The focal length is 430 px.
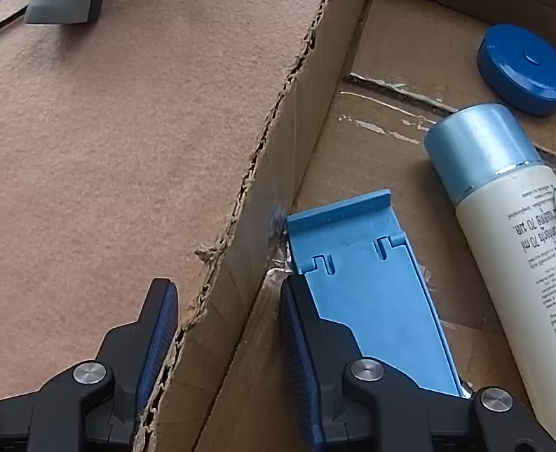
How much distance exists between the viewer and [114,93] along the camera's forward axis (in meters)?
0.16

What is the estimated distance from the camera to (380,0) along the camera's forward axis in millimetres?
191

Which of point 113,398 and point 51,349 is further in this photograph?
point 51,349

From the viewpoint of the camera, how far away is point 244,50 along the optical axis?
0.18 m

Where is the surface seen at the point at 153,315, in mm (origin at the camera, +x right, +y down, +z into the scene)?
(-29, 22, 98)

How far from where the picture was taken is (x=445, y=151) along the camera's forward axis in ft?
0.44

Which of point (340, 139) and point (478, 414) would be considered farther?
point (340, 139)

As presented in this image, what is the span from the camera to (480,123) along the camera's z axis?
130mm

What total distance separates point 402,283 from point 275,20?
0.13m

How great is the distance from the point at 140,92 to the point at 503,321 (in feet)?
0.52

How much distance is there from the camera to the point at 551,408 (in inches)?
3.97

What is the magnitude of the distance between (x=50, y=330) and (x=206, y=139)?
0.291 ft

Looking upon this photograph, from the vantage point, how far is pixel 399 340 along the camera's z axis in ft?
0.38

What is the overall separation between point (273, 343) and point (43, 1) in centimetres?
16.9

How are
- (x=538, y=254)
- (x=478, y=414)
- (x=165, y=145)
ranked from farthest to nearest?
(x=165, y=145) → (x=538, y=254) → (x=478, y=414)

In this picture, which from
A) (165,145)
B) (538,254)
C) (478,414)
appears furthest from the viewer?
(165,145)

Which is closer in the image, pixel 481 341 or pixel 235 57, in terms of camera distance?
pixel 481 341

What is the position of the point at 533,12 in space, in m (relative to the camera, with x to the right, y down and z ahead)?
(0.136, -0.104, 0.174)

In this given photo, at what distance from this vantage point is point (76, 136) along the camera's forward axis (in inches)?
6.07

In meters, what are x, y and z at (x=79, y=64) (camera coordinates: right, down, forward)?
(-0.089, -0.072, 0.169)

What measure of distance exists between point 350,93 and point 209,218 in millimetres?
76

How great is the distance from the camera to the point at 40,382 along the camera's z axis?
0.386ft
